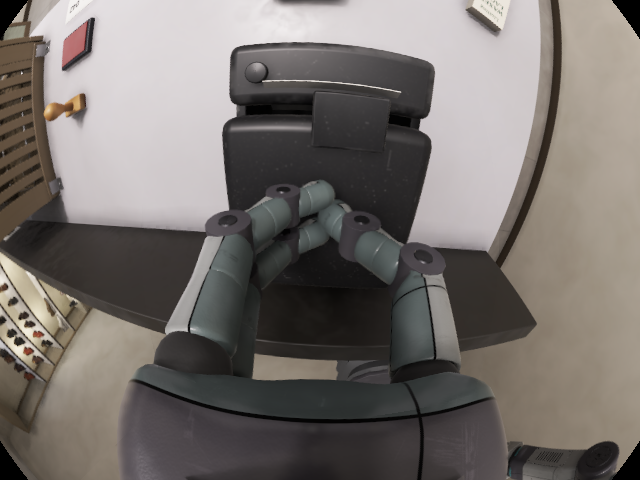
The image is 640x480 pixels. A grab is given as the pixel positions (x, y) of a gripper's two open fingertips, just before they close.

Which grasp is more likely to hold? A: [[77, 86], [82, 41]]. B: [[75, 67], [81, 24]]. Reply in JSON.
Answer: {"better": "B", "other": "finger_hits_object"}

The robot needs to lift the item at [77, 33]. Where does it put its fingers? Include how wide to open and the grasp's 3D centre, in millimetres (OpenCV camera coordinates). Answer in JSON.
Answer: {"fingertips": [[83, 61], [92, 15]], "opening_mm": 88, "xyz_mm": [-384, -332, 112]}

